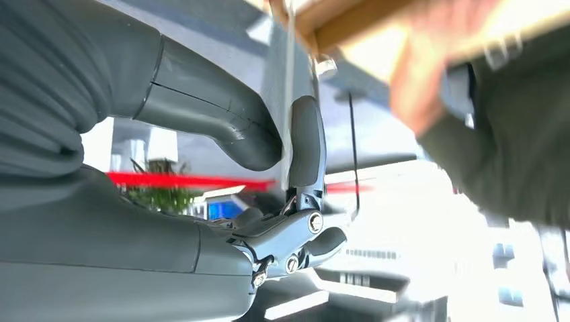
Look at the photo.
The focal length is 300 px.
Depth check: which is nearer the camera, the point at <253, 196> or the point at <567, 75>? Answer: The point at <567, 75>.
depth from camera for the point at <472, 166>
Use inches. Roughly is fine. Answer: The camera is 27 inches from the point at <472, 166>.
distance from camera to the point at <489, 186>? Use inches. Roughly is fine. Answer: Somewhere near 26 inches.
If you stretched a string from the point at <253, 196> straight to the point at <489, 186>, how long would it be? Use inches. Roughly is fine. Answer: Best guess: 48 inches.
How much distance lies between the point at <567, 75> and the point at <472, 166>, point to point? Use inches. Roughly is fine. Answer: Roughly 9 inches.
